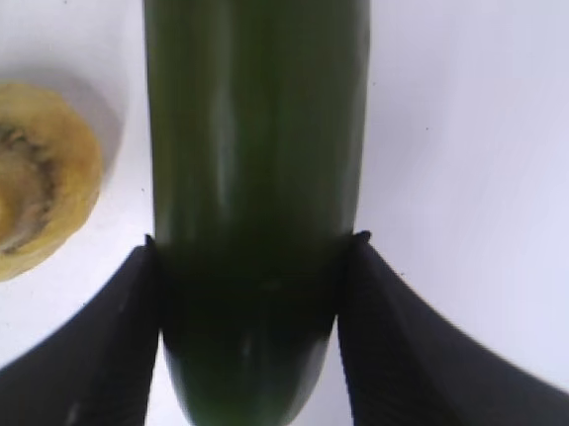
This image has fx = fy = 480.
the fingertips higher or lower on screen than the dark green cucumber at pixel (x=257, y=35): lower
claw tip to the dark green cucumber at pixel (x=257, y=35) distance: 6cm
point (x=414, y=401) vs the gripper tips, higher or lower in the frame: lower
